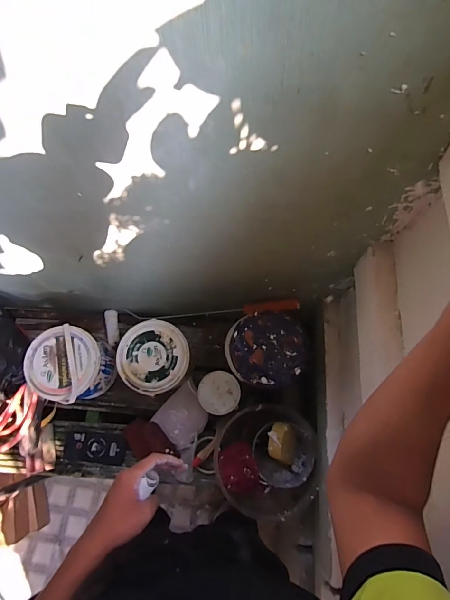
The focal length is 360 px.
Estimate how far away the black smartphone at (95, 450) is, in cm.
99.7
